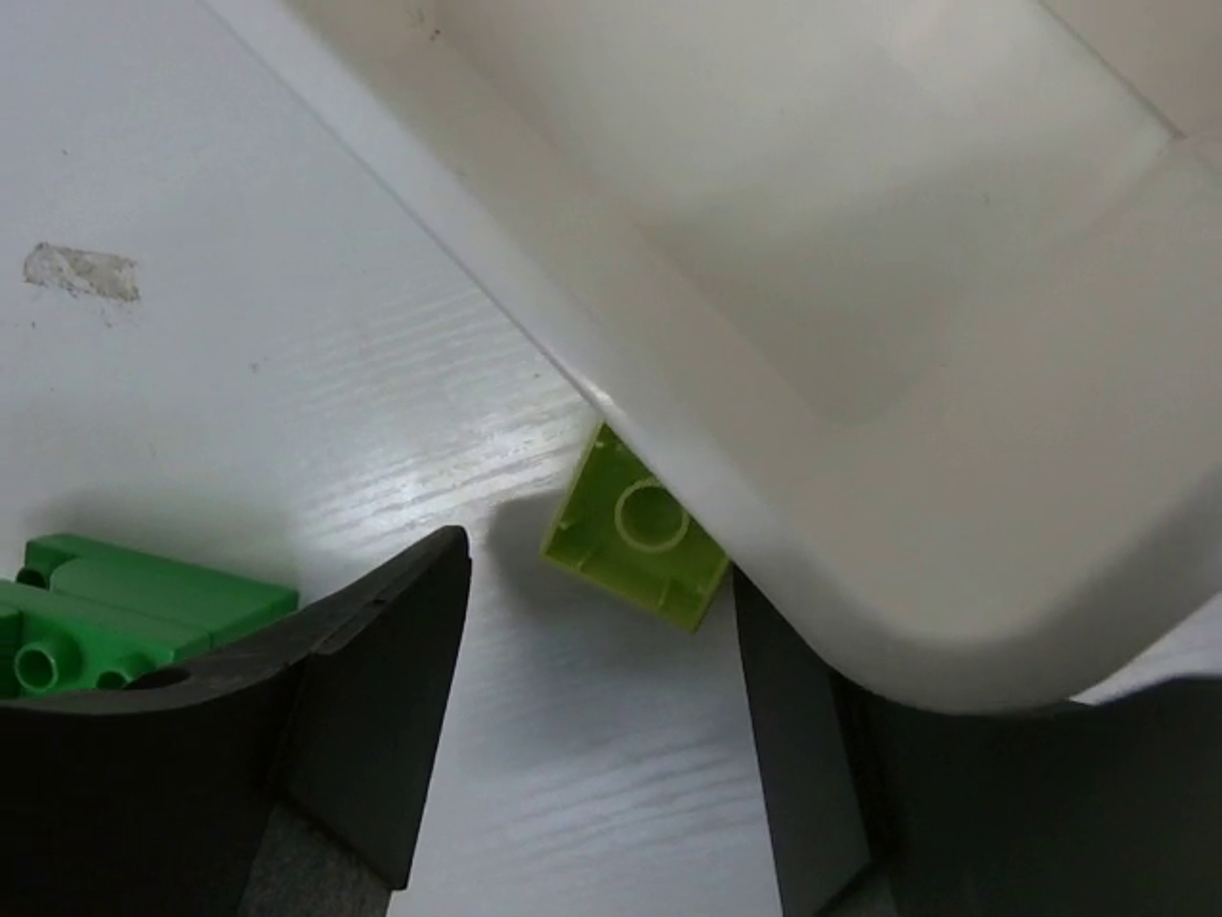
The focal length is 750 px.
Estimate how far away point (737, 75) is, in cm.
13.9
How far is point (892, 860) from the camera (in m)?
0.07
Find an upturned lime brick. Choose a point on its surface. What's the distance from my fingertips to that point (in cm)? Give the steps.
Where the fingertips would meet: at (598, 549), depth ~ 14.9 cm
Upturned lime brick: at (636, 530), depth ~ 14.5 cm
Forward = object depth - fingertip depth = 14.5 - 14.9 = -0.4 cm
Right of the fingertips ~ 0.8 cm
Down from the fingertips ~ -0.4 cm
Distance = sqrt(forward**2 + right**2 + down**2) = sqrt((-0.4)**2 + 0.8**2 + (-0.4)**2) = 1.0 cm
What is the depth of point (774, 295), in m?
0.14
